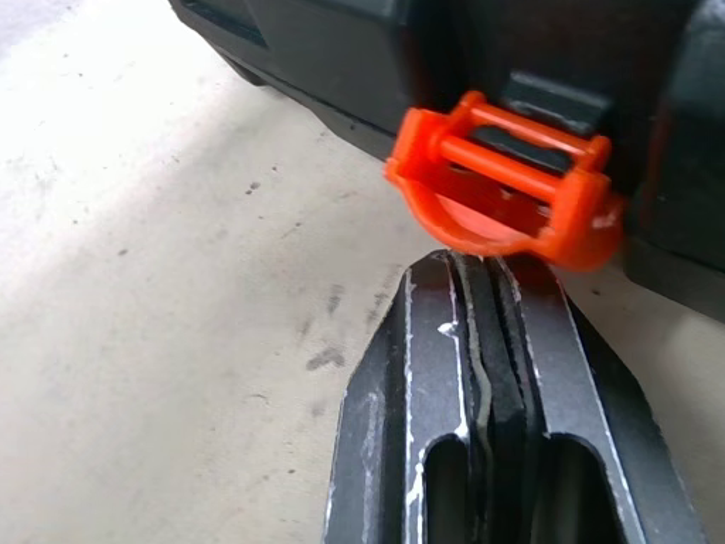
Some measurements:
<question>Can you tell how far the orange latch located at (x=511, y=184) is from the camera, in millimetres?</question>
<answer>Maybe 69 millimetres.</answer>
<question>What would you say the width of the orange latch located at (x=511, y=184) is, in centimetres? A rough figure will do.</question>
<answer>About 2 centimetres across.</answer>
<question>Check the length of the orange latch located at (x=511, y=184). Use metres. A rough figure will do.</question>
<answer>That's around 0.03 metres.</answer>
